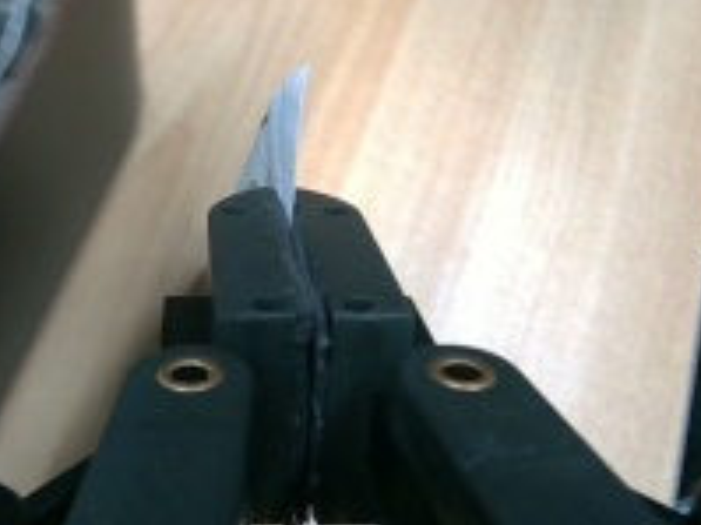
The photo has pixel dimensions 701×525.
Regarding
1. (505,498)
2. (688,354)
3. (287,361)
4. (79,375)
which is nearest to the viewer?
(505,498)

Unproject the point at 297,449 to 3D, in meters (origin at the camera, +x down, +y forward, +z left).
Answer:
(0.021, 0.088, 0.006)

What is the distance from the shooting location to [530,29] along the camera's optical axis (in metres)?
0.207

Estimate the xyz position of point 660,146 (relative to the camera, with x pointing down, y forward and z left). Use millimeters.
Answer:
(-28, 199, -73)

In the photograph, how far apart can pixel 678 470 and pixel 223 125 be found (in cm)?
12.2

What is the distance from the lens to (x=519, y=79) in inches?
7.85

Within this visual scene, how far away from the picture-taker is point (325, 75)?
18.9cm

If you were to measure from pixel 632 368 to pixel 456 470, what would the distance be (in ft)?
0.387

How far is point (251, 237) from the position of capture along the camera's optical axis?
0.105 metres

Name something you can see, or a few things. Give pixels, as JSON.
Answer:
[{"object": "thin pale sachet", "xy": [283, 146]}]

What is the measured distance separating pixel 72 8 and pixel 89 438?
0.080 meters

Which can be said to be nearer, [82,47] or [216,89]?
[82,47]

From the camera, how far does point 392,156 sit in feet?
0.601

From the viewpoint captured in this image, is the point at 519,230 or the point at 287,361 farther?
the point at 519,230

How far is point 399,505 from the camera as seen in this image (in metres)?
0.082

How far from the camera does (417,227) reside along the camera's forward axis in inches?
6.96

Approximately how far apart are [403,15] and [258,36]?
3.8cm

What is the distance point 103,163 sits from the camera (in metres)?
0.153
